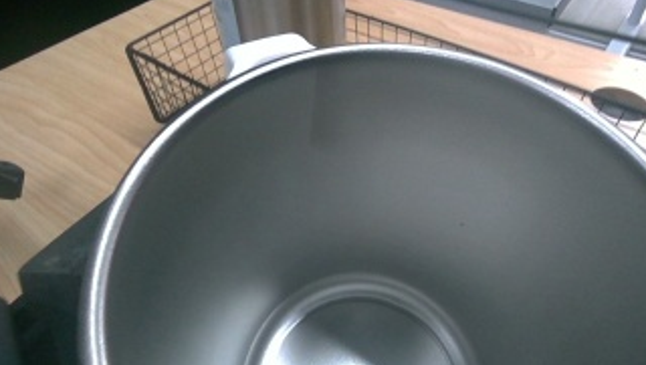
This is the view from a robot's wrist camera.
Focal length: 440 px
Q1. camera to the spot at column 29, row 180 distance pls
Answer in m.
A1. 0.361 meters

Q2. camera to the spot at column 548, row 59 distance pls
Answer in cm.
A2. 43.0 centimeters

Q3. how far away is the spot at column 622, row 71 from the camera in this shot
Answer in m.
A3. 0.407 meters

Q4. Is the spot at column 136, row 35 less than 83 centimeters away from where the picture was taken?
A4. yes

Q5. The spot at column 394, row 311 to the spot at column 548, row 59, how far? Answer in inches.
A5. 16.4 inches

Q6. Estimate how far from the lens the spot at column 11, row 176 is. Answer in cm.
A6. 28.1 centimeters

